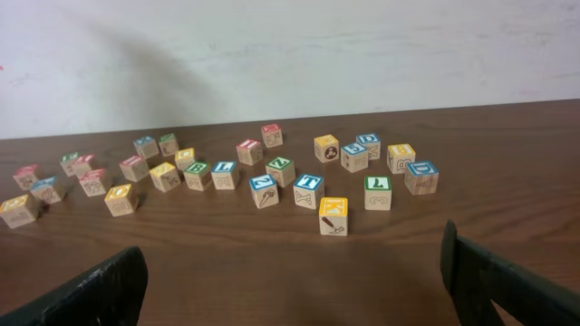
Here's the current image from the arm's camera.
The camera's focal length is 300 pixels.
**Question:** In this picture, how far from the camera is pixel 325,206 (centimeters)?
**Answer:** Around 32.4 cm.

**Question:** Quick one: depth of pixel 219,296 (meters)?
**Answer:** About 0.279 m from the camera.

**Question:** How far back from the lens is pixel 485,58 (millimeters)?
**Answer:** The camera is 524 mm from pixel 485,58.

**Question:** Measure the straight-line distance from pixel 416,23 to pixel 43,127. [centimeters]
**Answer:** 84.6 cm

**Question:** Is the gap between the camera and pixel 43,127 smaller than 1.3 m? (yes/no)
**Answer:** Yes.

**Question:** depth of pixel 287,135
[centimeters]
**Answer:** 55.4 cm from the camera.

